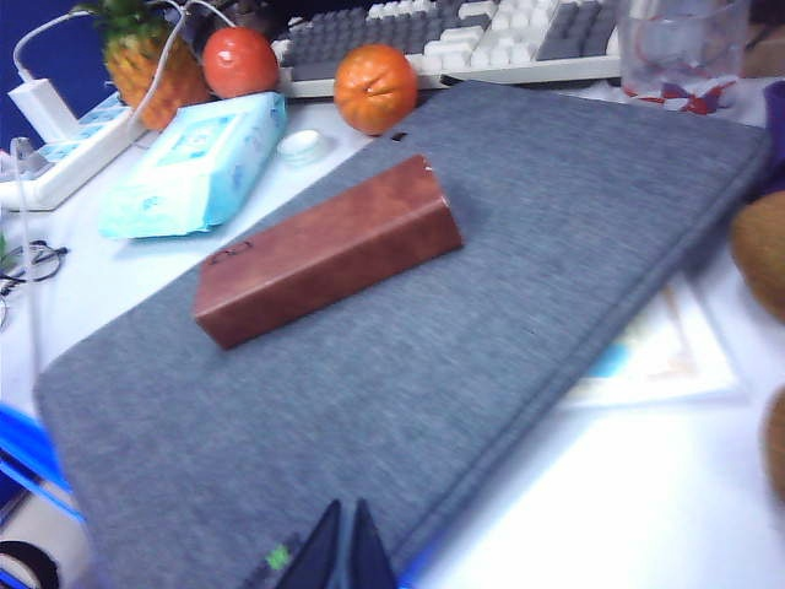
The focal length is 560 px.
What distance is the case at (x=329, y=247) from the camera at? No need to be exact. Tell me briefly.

0.32 m.

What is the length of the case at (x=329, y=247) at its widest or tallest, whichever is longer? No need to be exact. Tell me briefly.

Roughly 0.16 m.

